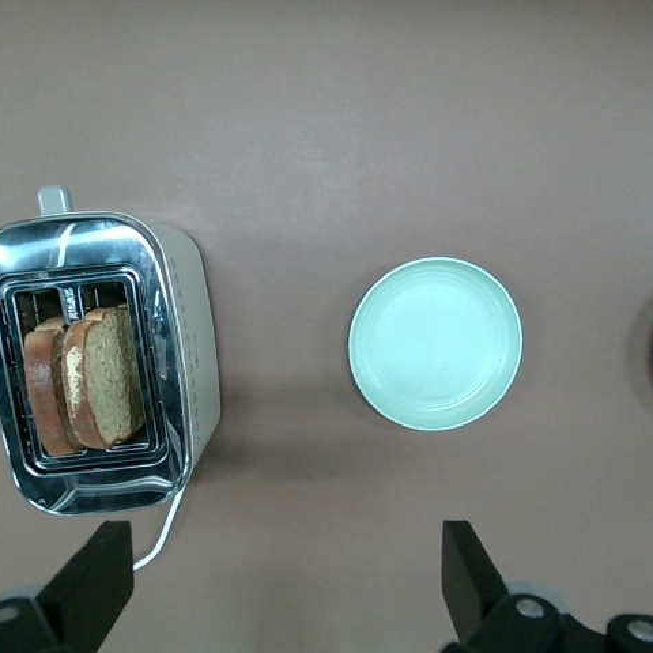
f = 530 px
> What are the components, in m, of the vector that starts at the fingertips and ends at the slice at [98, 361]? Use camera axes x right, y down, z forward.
[-0.159, -0.041, 0.232]
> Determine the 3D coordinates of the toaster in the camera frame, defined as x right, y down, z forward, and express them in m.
[-0.200, -0.055, 0.409]
